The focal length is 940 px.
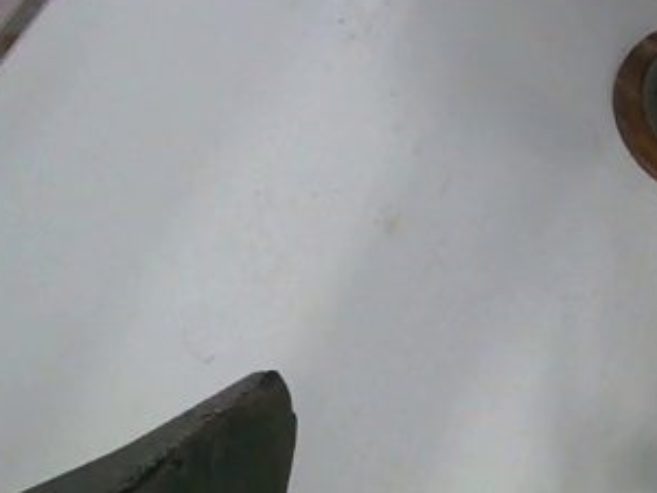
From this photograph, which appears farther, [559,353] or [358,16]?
[358,16]

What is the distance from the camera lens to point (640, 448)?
1.222ft

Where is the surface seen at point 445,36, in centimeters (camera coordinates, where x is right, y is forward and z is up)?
(5.5, 43.9, 9.7)

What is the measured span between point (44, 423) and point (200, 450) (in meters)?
0.28

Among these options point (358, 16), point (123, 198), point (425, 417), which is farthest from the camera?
point (358, 16)

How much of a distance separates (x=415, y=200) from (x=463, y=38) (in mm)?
85

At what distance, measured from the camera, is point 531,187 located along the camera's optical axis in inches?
16.27

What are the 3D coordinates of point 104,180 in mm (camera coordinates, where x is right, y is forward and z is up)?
(-87, 414, 26)

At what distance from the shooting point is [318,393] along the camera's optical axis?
383 millimetres

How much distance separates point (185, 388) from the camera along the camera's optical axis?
0.38 meters

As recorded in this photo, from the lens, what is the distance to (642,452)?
372 mm

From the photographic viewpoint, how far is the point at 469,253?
402 mm

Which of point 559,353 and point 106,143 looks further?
point 106,143

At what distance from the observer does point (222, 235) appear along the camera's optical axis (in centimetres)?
40.5

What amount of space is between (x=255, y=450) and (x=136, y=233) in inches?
10.95

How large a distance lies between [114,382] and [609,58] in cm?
26.0

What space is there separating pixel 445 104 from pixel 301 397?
146 mm

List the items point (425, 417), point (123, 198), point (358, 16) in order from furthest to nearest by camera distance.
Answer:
point (358, 16) → point (123, 198) → point (425, 417)

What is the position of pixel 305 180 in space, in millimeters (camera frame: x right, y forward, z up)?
(-7, 414, 27)

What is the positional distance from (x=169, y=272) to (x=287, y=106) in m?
0.09

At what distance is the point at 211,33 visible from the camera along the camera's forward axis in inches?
17.23

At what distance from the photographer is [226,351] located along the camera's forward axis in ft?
1.27
